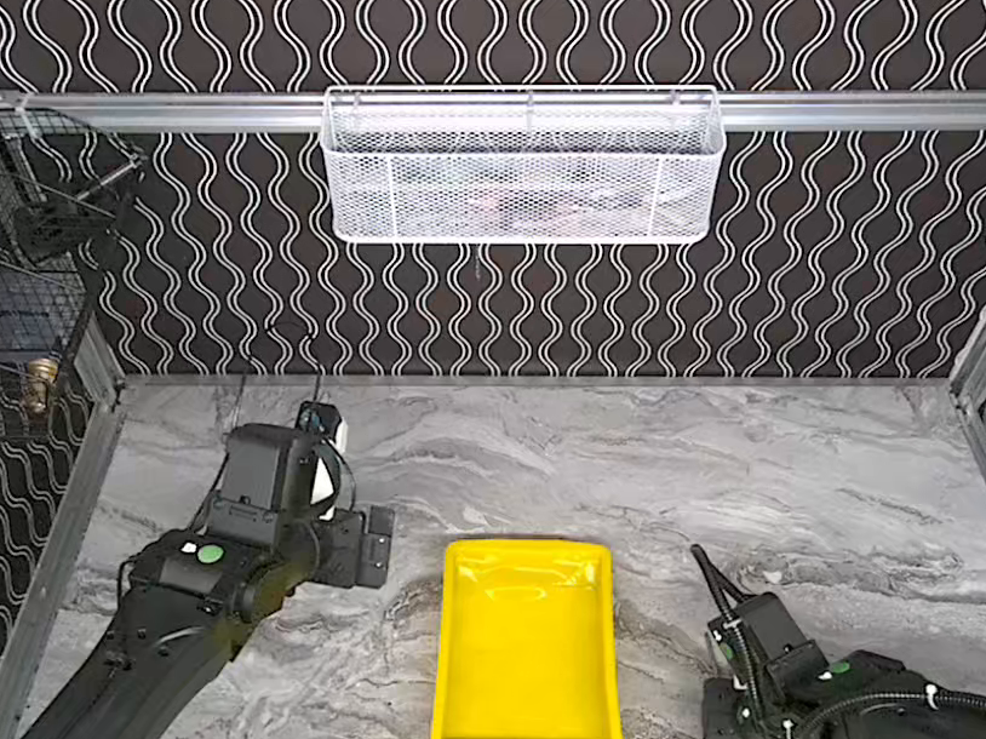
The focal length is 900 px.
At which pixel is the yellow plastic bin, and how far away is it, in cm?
(528, 683), 93.0 cm
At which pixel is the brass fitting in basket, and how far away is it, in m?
(41, 370), 0.829 m
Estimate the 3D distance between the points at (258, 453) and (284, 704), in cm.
41.9
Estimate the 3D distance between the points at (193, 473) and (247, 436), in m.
0.560
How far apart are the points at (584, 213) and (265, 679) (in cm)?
58.7
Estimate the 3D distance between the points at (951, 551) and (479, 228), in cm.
66.4
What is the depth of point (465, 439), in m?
1.172
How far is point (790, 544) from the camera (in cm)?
107.1
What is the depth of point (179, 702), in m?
0.532
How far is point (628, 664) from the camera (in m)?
0.972
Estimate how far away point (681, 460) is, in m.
1.156
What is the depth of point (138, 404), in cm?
121.6
